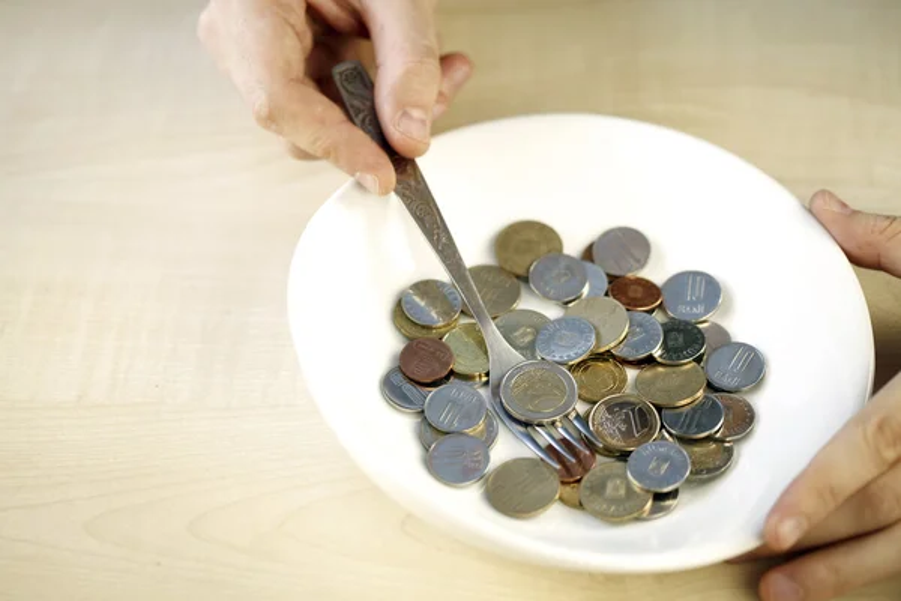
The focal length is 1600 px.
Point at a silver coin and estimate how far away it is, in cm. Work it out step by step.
Position in the image: (538, 392)
Endpoints: (500, 391), (577, 394)
Apparent size = √((577 - 500)² + (394 - 391)²) = 77 px
Actual size ≈ 2.5 cm
Depth = focal length · actual size / apparent size = 1600 · 2.5 / 77 = 51.9 cm
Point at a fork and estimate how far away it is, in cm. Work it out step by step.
Position in the image: (458, 271)
Endpoints: (341, 63), (566, 460)
Apparent size = √((566 - 341)² + (460 - 63)²) = 456 px
Actual size ≈ 15.9 cm
Depth = focal length · actual size / apparent size = 1600 · 15.9 / 456 = 55.8 cm
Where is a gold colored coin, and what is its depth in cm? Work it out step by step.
Position in the image: (523, 487)
Endpoints: (485, 492), (559, 483)
Apparent size = √((559 - 485)² + (492 - 483)²) = 75 px
Actual size ≈ 2.3 cm
Depth = focal length · actual size / apparent size = 1600 · 2.3 / 75 = 49.1 cm
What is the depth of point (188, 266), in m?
0.60
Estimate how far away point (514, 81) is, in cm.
67.4
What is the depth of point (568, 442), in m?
0.52
